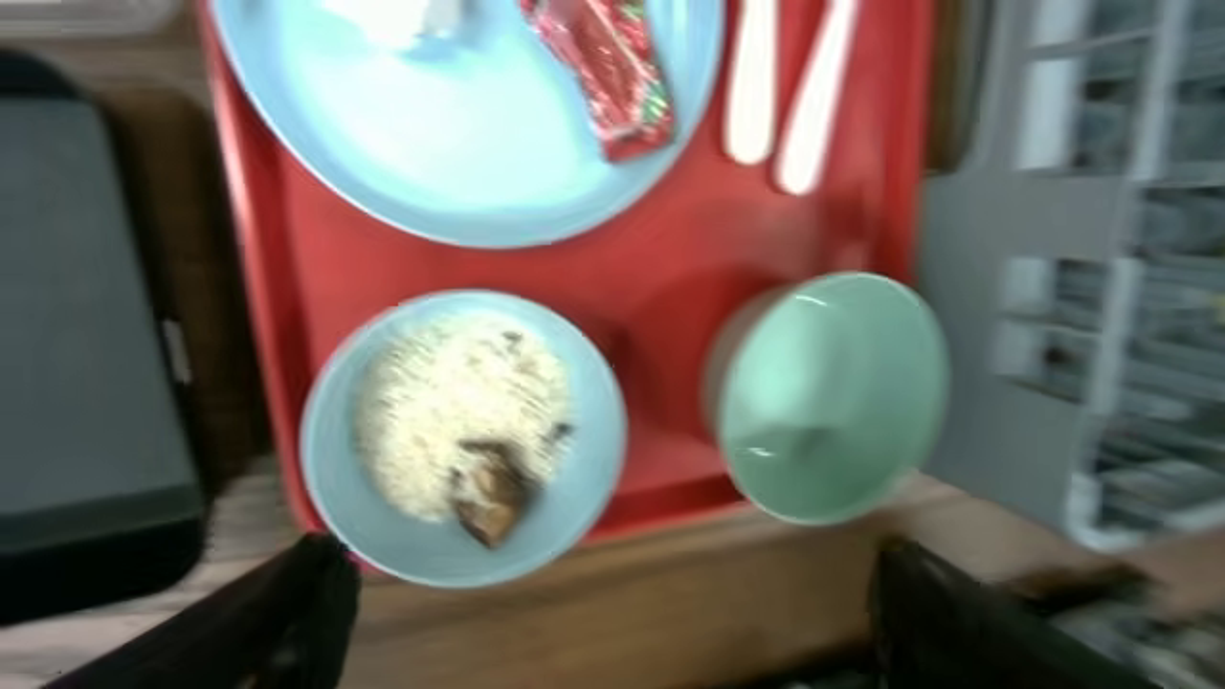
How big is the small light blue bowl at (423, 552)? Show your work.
Real span: about 12.6 cm
Edges: (301, 439), (626, 439)
Span in the image = 626 - 301 = 325 px
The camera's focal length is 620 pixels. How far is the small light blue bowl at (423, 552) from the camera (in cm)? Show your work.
Depth = focal length * real span / span in the image = 620 * 12.6 / 325 = 24.0 cm
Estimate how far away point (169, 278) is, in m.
0.233
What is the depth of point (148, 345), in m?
0.232
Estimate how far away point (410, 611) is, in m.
0.294
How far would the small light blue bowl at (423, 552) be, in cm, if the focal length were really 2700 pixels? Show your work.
Depth = focal length * real span / span in the image = 2700 * 12.6 / 325 = 104.7 cm
